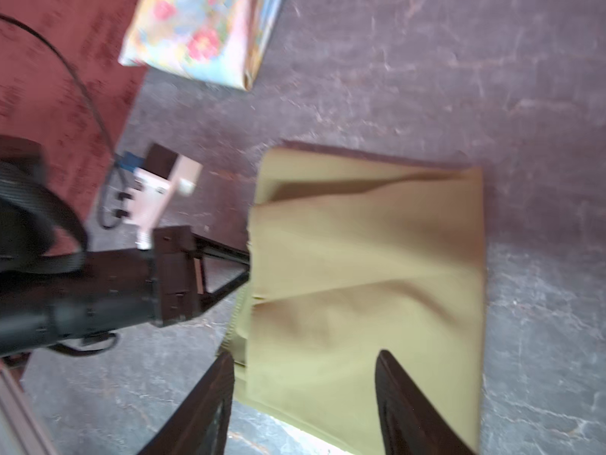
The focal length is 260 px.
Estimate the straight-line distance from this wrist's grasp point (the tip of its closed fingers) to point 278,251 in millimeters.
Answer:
116

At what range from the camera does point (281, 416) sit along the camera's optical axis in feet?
0.685

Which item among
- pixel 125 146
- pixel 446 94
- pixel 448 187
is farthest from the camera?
pixel 125 146

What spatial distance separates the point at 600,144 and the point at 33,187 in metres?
0.371

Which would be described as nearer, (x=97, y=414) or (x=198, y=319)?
(x=198, y=319)

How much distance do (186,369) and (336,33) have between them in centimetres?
39.3

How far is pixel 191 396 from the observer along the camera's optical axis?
73 millimetres

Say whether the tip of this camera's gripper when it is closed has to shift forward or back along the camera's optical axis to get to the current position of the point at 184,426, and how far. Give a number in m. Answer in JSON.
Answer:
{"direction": "back", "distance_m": 0.033}

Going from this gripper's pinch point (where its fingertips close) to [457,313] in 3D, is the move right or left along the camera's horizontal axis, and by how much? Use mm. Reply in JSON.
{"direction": "right", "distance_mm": 110}

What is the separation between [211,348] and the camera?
283 millimetres

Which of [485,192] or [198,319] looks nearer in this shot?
[485,192]

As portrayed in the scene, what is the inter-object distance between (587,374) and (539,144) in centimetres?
15.4

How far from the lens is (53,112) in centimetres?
37.5

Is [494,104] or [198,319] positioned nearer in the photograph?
[494,104]

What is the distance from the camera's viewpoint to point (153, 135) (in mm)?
373

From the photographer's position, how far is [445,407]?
6.98 inches

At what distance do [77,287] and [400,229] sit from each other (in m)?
0.226

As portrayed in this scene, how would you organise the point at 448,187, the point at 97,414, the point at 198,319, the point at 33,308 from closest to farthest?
the point at 33,308
the point at 448,187
the point at 198,319
the point at 97,414

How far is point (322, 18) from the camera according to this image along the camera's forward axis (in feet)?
0.960

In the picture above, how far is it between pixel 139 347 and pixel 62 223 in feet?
0.745

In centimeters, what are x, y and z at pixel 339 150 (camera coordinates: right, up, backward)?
(3.8, 7.4, -26.1)

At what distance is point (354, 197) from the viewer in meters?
0.209

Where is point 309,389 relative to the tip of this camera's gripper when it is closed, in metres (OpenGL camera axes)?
(0.007, -0.068, -0.103)

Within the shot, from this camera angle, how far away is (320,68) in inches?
11.17

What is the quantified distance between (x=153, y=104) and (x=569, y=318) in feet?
1.699

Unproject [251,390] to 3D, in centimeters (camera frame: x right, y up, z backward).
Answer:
(-4.0, -12.0, -20.4)

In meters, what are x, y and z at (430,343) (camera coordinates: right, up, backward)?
(0.089, -0.076, -0.182)
